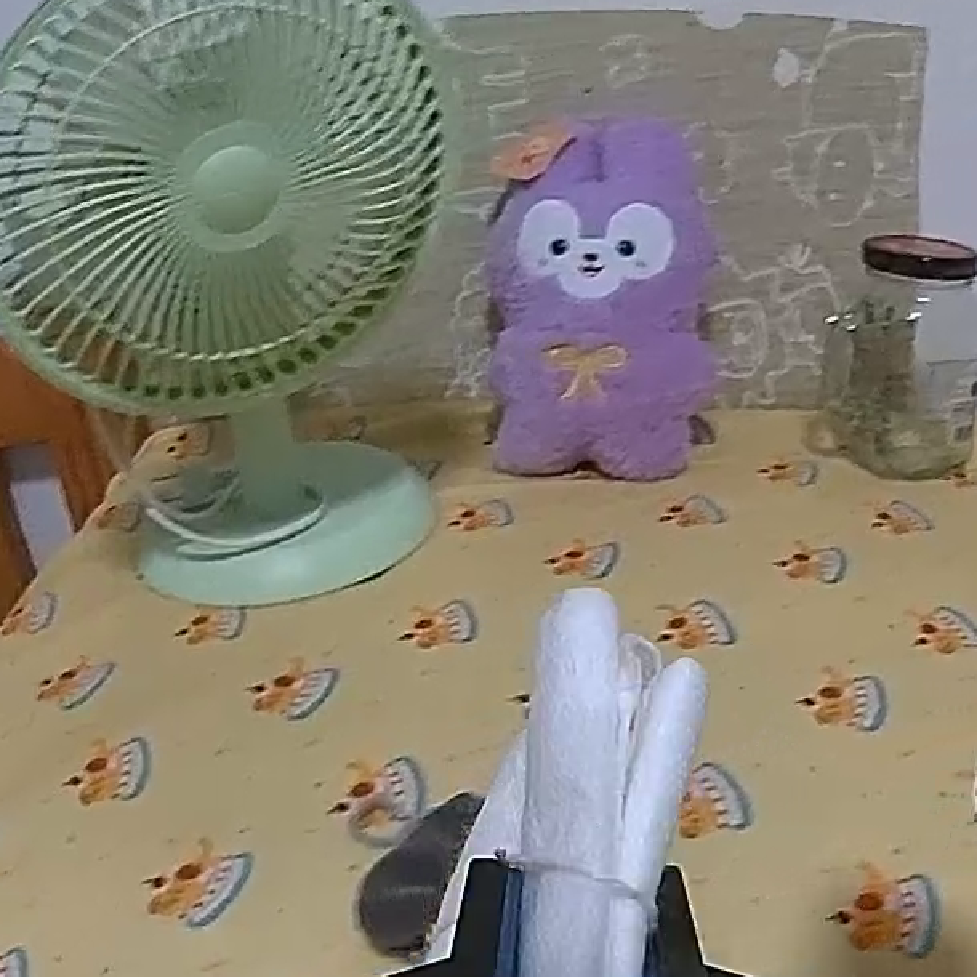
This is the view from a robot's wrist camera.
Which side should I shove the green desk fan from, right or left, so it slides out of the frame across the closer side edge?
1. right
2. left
1

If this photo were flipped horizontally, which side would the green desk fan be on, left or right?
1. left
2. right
2

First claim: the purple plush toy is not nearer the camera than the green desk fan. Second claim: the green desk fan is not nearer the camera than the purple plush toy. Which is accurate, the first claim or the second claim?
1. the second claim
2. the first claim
2

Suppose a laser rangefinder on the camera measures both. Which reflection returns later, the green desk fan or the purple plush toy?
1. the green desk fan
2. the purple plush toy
2

